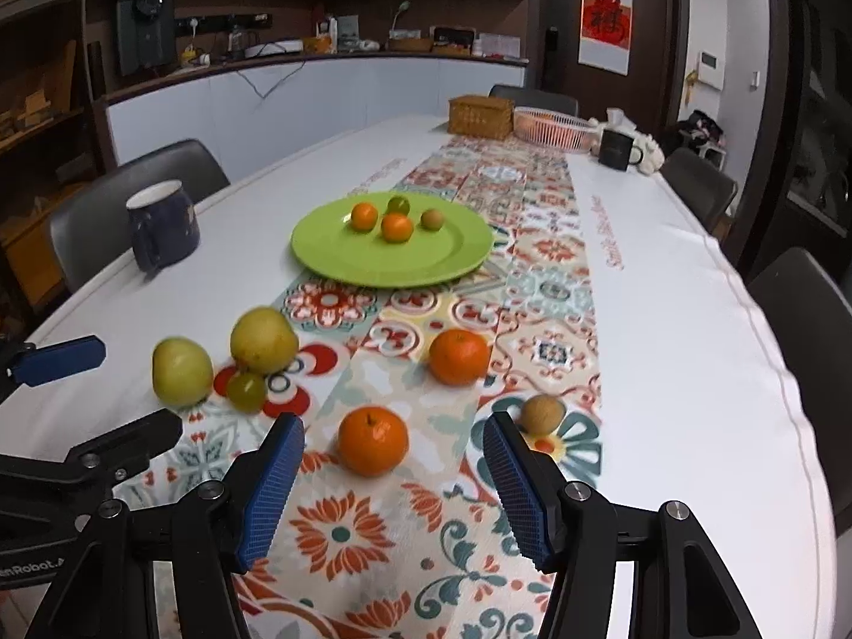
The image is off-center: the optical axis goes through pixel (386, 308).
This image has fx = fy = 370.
Operator: x, y, z in metres of the black mug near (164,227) relative to the camera (x forward, y left, z up)?
Robot: 0.353, 0.261, 0.106
